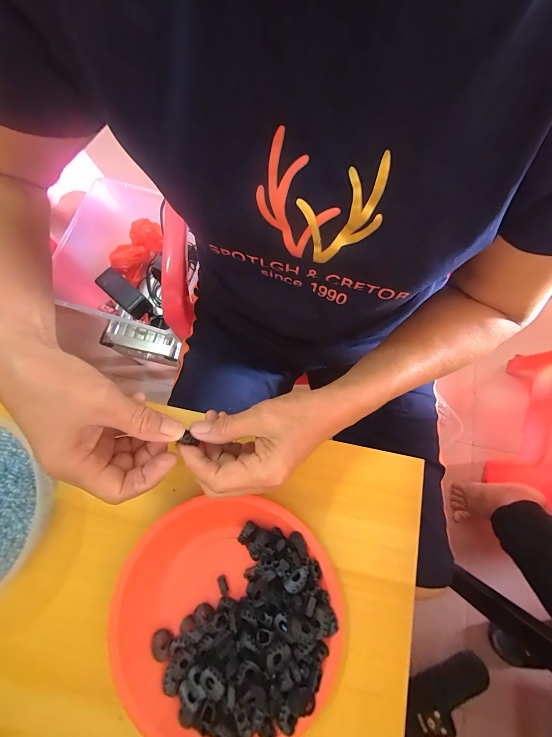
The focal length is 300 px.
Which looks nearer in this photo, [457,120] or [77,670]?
[457,120]

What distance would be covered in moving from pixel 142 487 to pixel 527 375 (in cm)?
94.8

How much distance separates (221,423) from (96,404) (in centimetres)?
9.0

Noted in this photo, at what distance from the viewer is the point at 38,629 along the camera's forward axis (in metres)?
0.281

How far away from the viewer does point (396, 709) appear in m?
0.254

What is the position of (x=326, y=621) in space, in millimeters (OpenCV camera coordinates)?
(42, 207, 242)

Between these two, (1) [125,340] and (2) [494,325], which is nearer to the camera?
(2) [494,325]

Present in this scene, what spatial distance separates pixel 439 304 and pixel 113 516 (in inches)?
16.28

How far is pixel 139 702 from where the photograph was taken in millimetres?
247

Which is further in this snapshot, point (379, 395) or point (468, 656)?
point (468, 656)

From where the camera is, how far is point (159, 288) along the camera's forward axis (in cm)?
72.6

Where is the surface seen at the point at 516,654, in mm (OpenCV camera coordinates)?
(526, 624, 647)

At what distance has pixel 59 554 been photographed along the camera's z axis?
293mm

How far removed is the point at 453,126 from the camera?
141 millimetres

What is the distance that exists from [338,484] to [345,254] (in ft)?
0.732

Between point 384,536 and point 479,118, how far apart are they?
1.041 ft

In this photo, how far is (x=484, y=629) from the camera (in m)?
0.708

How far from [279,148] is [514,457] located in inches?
34.91

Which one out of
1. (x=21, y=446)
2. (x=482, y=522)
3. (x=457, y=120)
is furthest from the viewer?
(x=482, y=522)

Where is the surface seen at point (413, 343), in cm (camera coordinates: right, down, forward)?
(13.7, -2.5, 29.7)

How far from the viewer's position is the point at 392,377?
0.272 meters

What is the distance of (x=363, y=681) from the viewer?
0.261m

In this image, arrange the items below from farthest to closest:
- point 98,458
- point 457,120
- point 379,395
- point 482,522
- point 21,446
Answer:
point 482,522, point 21,446, point 379,395, point 98,458, point 457,120
